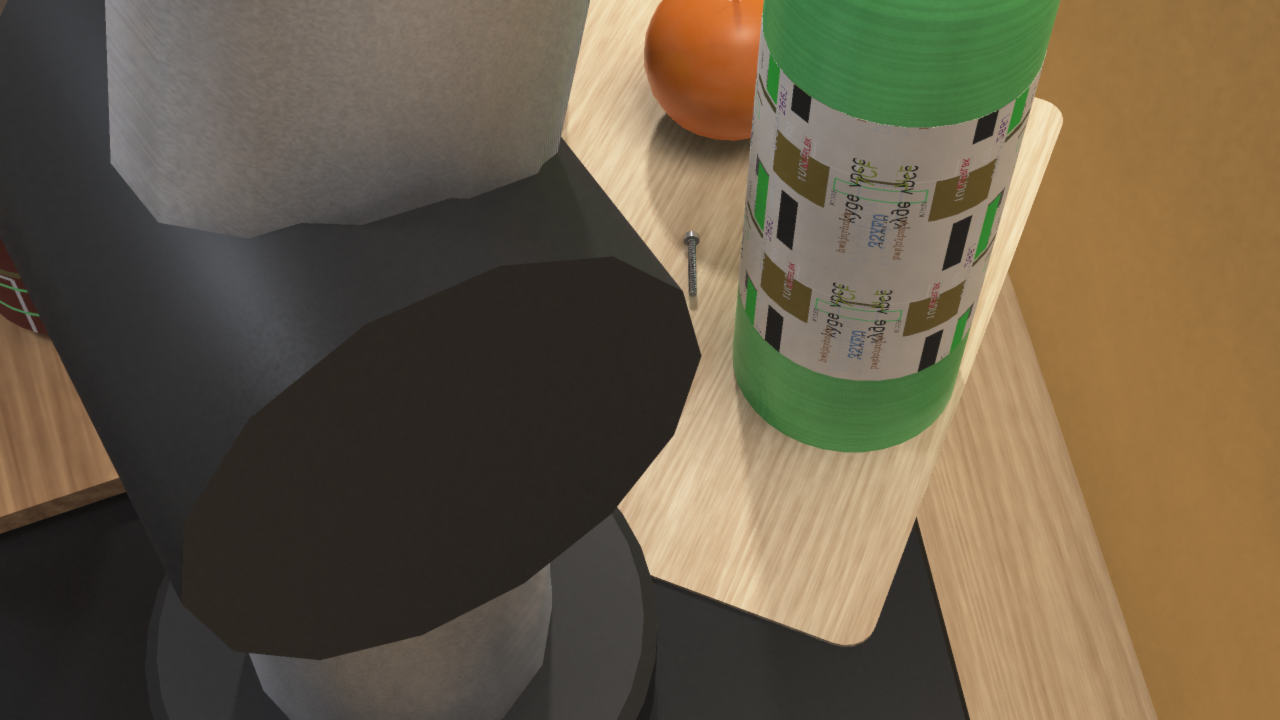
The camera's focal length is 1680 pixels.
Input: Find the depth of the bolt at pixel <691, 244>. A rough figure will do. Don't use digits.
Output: sixty centimetres
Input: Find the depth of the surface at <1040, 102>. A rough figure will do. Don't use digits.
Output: sixty-four centimetres
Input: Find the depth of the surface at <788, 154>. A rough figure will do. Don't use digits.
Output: forty-six centimetres
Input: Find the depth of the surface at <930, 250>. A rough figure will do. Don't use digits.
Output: forty-seven centimetres
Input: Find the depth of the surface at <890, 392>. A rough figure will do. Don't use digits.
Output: fifty-two centimetres
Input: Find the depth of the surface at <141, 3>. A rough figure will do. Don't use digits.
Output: twenty-seven centimetres
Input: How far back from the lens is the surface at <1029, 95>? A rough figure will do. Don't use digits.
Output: forty-four centimetres
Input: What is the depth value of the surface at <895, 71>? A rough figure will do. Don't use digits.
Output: forty-one centimetres
